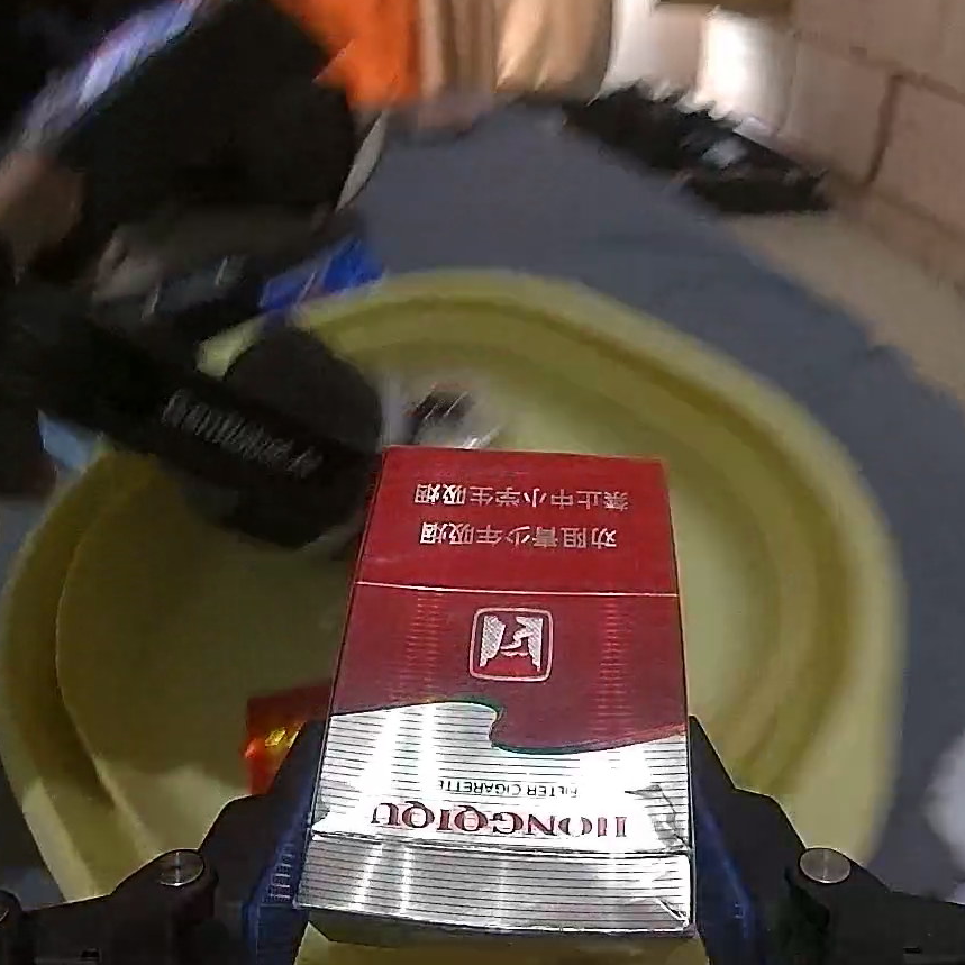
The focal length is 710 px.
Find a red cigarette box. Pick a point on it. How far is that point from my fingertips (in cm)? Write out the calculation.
Where the fingertips would meet: at (508, 770), depth ≈ 12.9 cm
Red cigarette box: at (504, 753), depth ≈ 9.7 cm
Forward = object depth - fingertip depth = 9.7 - 12.9 = -3.2 cm
Right of the fingertips ≈ -0.1 cm
Down from the fingertips ≈ -1.2 cm
Straight-line distance = sqrt(forward^2 + right^2 + down^2) = sqrt((-3.2)^2 + (-0.1)^2 + (-1.2)^2) = 3.4 cm
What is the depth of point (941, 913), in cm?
6.7
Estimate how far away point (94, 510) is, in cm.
20.6
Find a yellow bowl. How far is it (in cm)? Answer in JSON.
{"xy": [181, 621], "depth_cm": 21.1}
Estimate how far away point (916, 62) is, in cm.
124.4
